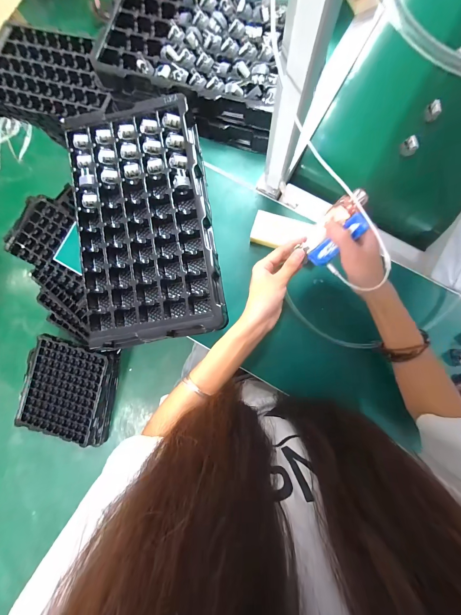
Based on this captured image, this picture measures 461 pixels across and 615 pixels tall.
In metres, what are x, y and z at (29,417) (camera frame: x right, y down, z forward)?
(-0.903, 0.494, 1.097)

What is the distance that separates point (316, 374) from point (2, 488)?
180.2cm

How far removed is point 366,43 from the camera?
1.559ft

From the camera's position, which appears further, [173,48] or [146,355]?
[146,355]

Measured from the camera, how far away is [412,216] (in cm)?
49.1

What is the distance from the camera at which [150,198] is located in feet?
1.241

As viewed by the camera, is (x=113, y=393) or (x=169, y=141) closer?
(x=169, y=141)

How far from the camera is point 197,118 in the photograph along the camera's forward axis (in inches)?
16.69

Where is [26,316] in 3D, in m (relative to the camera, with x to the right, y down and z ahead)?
(-0.987, 0.046, 1.184)

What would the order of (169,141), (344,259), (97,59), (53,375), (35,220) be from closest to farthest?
(344,259) → (169,141) → (97,59) → (35,220) → (53,375)

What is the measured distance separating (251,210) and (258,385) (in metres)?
0.345

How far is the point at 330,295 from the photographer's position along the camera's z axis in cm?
43.1

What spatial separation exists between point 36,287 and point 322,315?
1386mm

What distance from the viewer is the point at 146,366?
1229 mm

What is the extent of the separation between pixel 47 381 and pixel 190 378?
3.586 feet

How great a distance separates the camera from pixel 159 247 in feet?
1.263

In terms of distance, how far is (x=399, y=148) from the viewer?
0.460 m

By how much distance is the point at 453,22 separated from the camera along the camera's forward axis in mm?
478

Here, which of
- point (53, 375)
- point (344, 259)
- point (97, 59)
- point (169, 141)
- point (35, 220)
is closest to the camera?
point (344, 259)

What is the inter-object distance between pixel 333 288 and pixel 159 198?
326mm

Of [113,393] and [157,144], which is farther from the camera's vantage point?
[113,393]

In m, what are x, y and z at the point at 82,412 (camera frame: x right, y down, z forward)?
(-0.648, 0.461, 1.075)

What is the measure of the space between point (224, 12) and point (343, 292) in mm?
523
